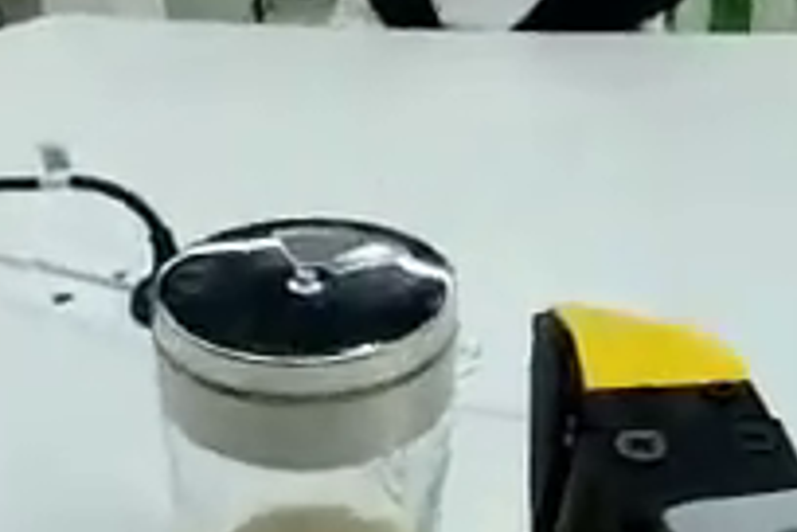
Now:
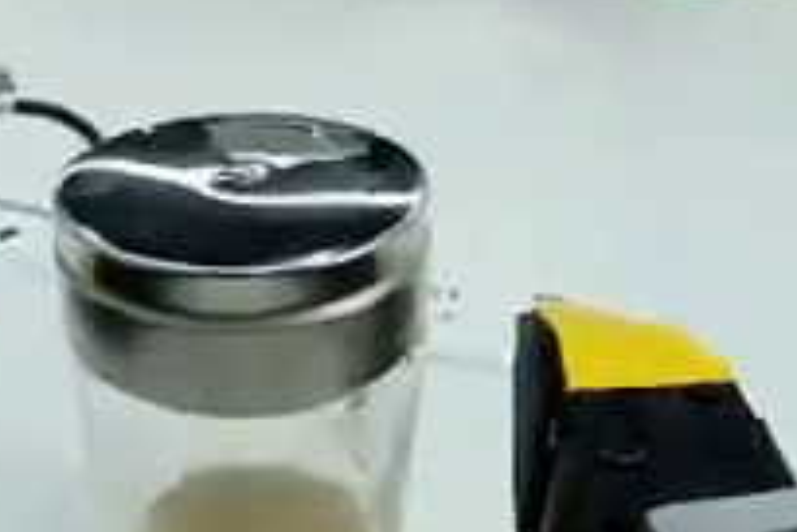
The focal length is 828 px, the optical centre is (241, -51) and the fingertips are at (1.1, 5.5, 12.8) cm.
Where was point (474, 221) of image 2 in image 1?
[499, 267]
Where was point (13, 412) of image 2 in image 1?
[109, 471]
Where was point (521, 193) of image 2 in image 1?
[546, 244]
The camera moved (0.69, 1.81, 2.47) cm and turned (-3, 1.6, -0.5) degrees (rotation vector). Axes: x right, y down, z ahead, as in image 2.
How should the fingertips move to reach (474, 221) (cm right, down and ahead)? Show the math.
Match in image 1: (499, 267)
Lens distortion: too large to triangulate
Estimated depth ≈ 33.4 cm
Right of the camera ≈ 10.1 cm
Down from the camera ≈ 11.7 cm
Offset = (right, down, depth) − fingertips = (10.1, 11.7, 33.4) − (1.1, 5.5, 12.8) = (9.0, 6.2, 20.6) cm
Is that point where the fingertips would close? no
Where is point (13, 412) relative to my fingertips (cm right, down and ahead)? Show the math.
Match in image 1: (109, 471)
Lens distortion: too large to triangulate
Estimated depth ≈ 22.0 cm
Right of the camera ≈ -7.0 cm
Down from the camera ≈ 14.3 cm
Offset = (right, down, depth) − fingertips = (-7.0, 14.3, 22.0) − (1.1, 5.5, 12.8) = (-8.1, 8.8, 9.2) cm
Is that point where the fingertips would close? no
